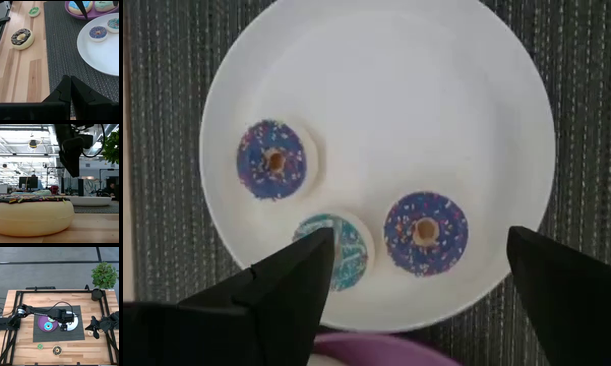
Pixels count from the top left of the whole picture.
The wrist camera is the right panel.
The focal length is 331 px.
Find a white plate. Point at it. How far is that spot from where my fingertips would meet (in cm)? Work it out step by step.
Where the fingertips would meet: at (424, 243), depth ≈ 11.0 cm
White plate: at (493, 132), depth ≈ 18.6 cm
Forward = object depth - fingertip depth = 18.6 - 11.0 = 7.6 cm
Right of the fingertips ≈ 4.6 cm
Down from the fingertips ≈ -5.0 cm
Total distance = sqrt(forward^2 + right^2 + down^2) = sqrt(7.6^2 + 4.6^2 + (-5.0)^2) = 10.2 cm
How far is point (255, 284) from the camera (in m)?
0.068
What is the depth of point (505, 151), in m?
0.183
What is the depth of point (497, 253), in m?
0.176
